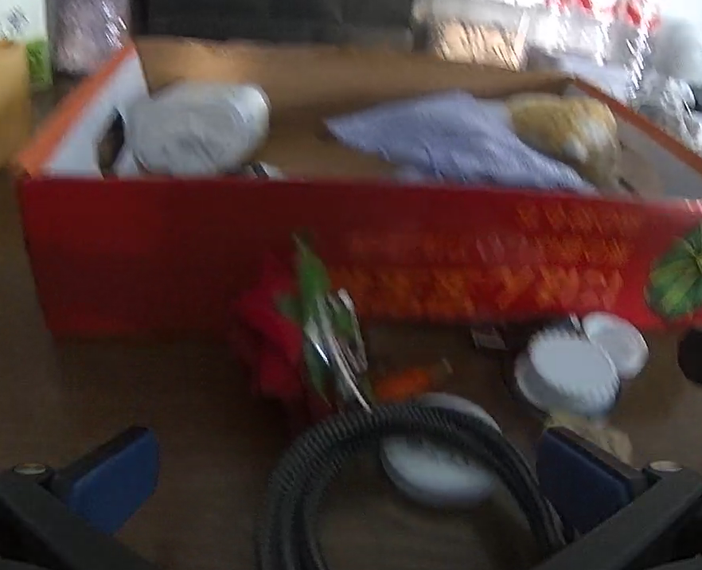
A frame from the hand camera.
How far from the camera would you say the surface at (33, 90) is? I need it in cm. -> 49.3 cm
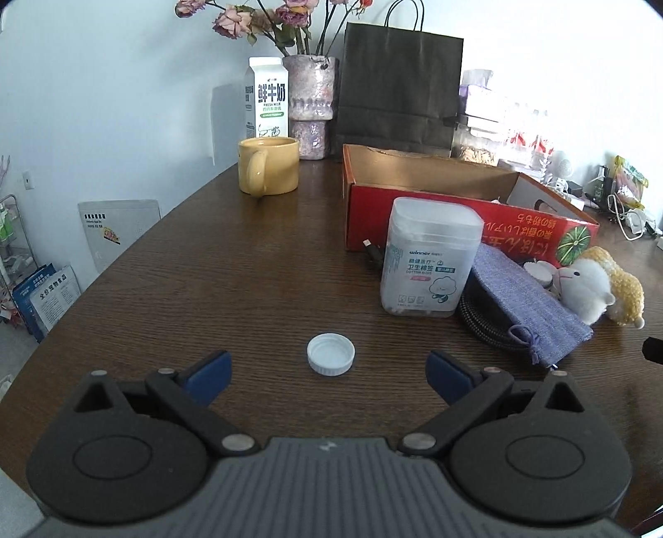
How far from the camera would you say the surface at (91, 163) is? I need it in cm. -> 79.4 cm
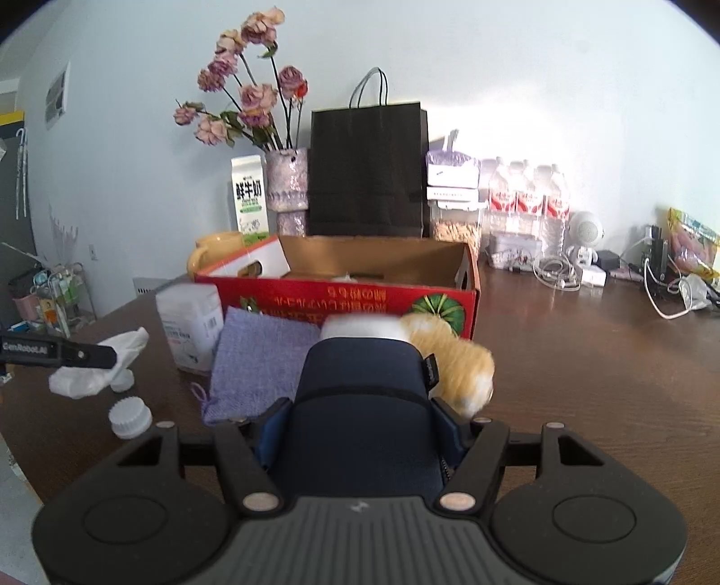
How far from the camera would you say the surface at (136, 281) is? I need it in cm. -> 122.6 cm
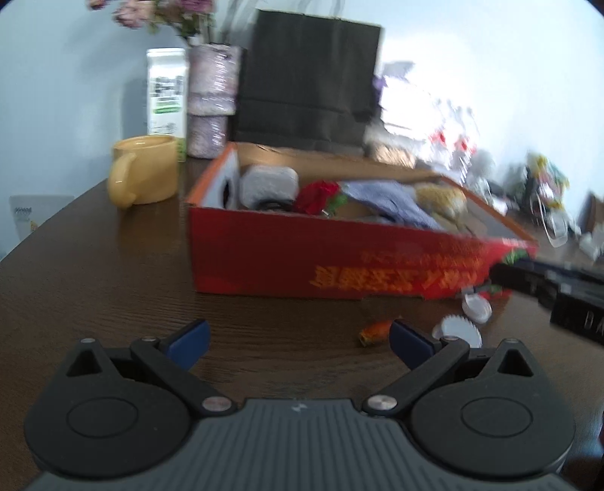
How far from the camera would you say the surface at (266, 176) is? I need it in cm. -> 30.8 cm
